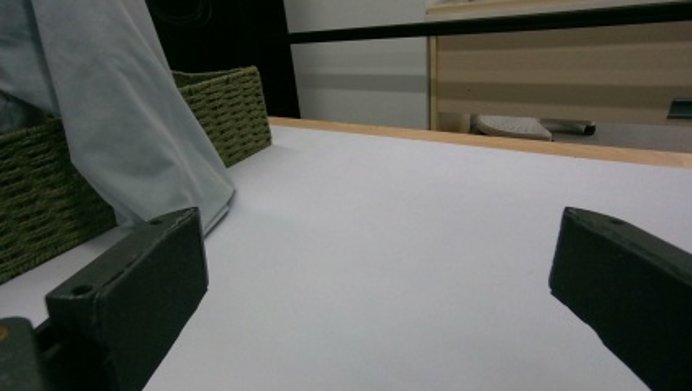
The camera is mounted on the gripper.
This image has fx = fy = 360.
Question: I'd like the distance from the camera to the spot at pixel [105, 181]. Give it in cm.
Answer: 32.2

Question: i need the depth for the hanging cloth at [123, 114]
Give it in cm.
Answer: 31.9

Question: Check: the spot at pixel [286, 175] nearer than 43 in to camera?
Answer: yes

